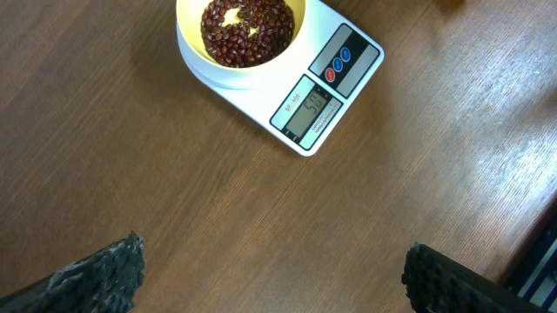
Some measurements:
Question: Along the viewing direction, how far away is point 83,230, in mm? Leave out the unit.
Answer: 331

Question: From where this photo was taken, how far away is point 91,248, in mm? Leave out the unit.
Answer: 329

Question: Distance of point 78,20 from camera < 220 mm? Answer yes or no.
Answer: No

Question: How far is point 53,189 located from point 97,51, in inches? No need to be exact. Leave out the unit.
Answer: 7

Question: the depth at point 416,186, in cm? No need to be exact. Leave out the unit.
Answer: 32

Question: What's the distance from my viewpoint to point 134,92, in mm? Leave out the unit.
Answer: 340

